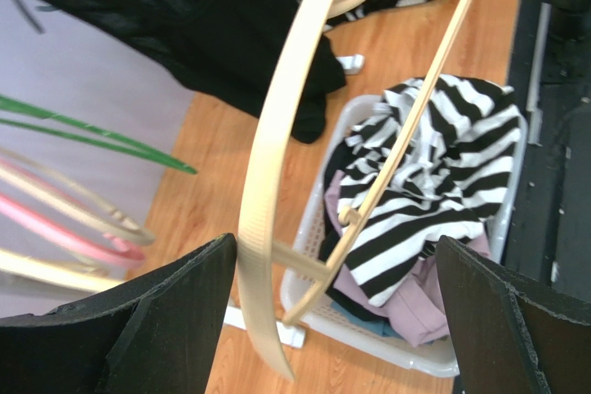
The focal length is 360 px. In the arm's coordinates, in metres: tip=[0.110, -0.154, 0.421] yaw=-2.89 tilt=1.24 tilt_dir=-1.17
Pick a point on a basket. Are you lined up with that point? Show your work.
Basket: at (395, 348)
Where the gripper would land if lowered straight down: (451, 303)
Error right in the picture ≈ -0.058 m
Error up in the picture ≈ -0.056 m
Picture right, in the arm's axes = (cos(yaw), sin(yaw)) = (cos(-2.89), sin(-2.89)) = (-0.969, -0.249)
Picture up, in the arm's axes = (-sin(yaw), cos(yaw)) = (0.249, -0.969)
Move = error right × picture right + error up × picture up = -0.058 × (-0.969, -0.249) + (-0.056) × (0.249, -0.969) = (0.042, 0.069) m
Target = tip + move = (0.110, -0.154) + (0.042, 0.069) = (0.152, -0.085) m
Distance to move = √(0.042² + 0.069²) = 0.081 m
Lined up (within 0.02 m)? 0.081 ≥ 0.02, so no
